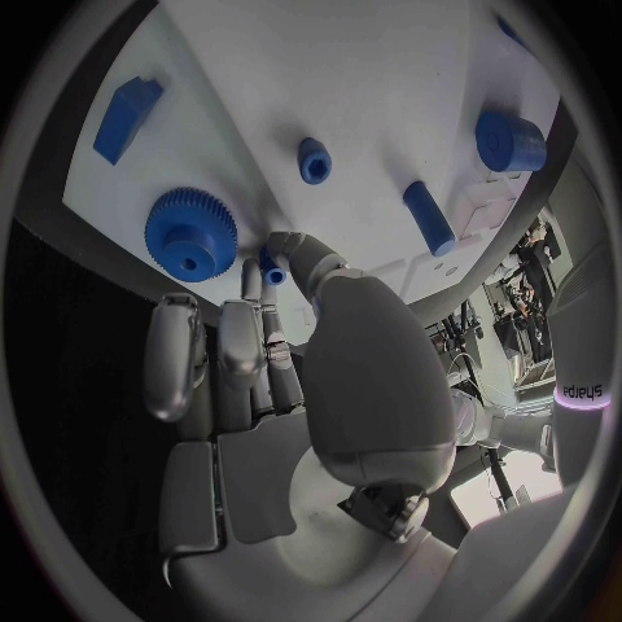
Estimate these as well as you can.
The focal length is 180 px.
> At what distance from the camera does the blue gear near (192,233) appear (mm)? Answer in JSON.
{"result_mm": 80}
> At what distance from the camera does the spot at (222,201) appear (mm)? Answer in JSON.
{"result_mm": 86}
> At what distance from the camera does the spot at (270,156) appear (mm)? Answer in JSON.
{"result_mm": 63}
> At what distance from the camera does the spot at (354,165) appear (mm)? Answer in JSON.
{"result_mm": 73}
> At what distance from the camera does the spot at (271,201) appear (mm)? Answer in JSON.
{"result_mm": 95}
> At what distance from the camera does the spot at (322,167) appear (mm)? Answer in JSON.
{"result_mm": 60}
